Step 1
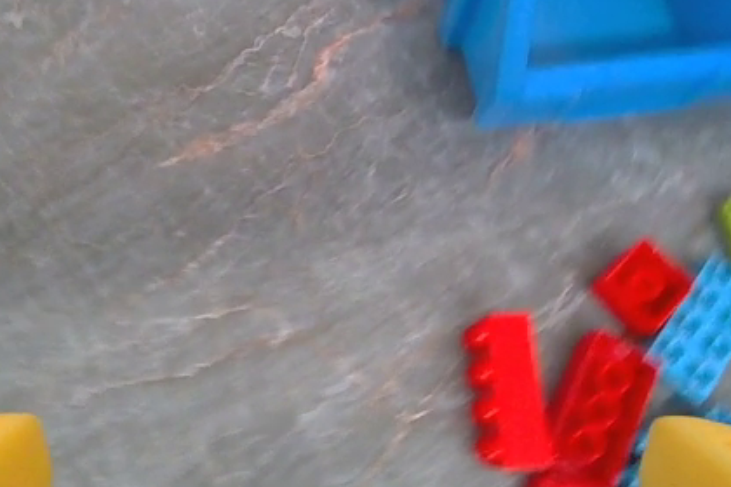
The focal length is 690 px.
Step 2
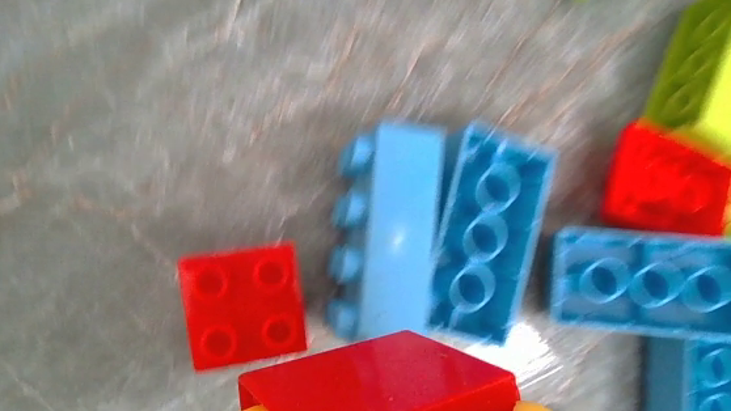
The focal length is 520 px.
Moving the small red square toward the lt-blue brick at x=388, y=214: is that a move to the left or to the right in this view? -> right
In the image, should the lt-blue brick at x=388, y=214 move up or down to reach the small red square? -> down
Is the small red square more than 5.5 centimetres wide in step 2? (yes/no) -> no
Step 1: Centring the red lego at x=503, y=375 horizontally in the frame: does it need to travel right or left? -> left
